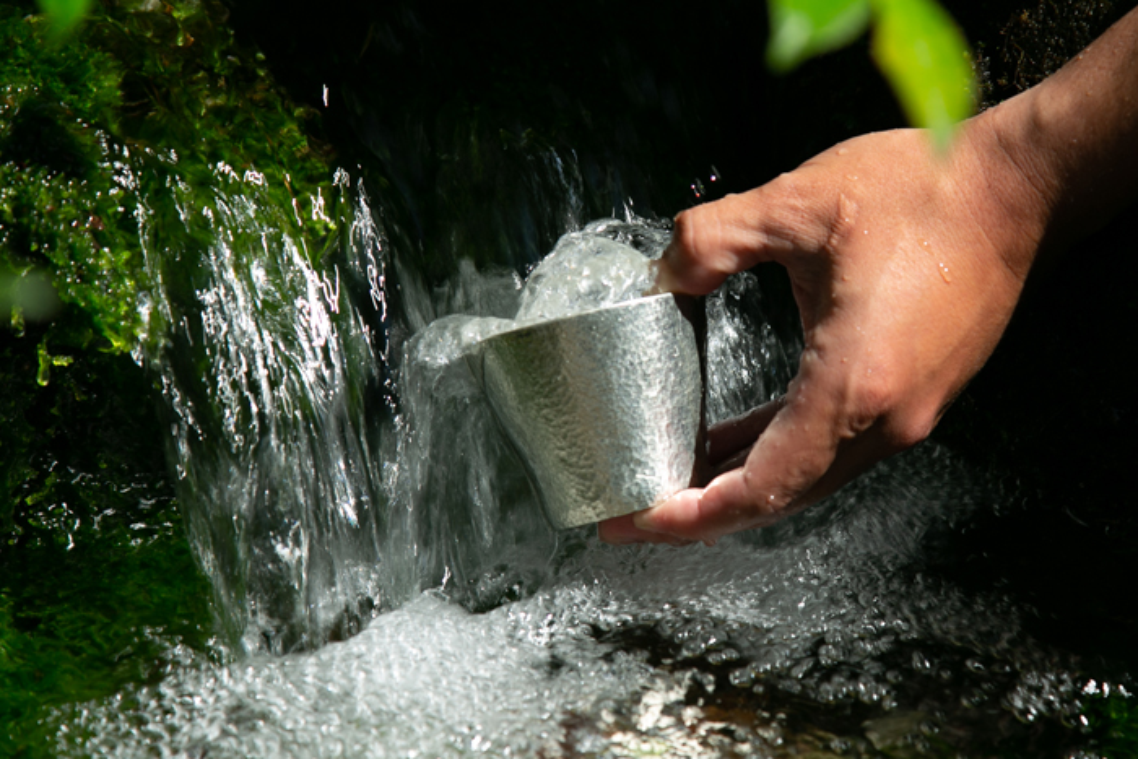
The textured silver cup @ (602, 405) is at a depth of 39.4 cm.
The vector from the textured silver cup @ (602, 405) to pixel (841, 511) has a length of 19.7 cm.
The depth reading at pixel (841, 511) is 54.4 cm.
